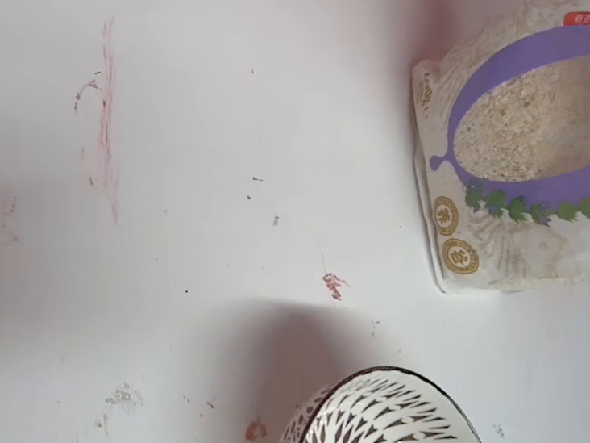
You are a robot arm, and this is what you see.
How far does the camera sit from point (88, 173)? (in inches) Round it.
10 in.
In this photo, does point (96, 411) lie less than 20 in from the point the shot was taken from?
yes
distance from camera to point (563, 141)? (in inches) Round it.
The depth is 13 in.
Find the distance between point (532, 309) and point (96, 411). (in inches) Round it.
Approximately 12 in.
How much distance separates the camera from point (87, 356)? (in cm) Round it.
Maybe 24 cm.
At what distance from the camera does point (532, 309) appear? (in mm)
The camera is 439 mm from point (532, 309).
